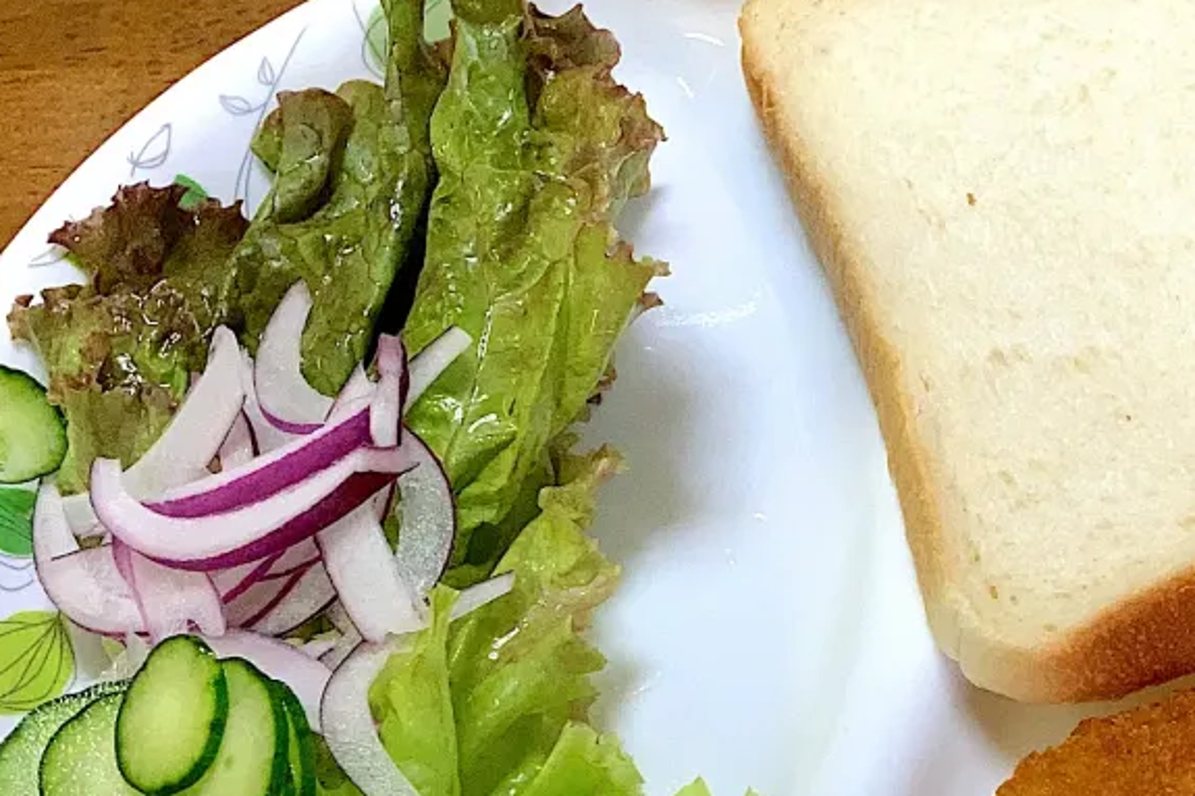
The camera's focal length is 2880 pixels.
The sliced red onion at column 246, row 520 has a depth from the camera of 38 cm.
